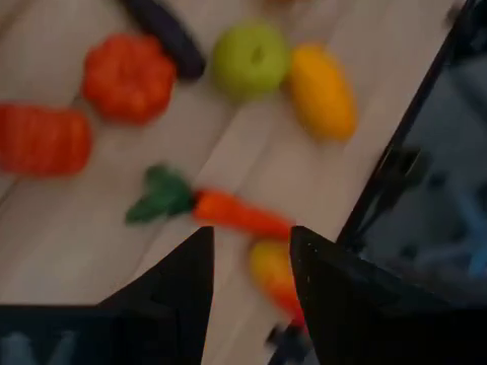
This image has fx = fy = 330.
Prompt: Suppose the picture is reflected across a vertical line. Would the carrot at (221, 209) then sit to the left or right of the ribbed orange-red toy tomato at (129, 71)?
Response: Left.

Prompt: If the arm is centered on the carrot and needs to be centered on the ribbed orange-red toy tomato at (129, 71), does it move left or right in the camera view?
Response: Left.

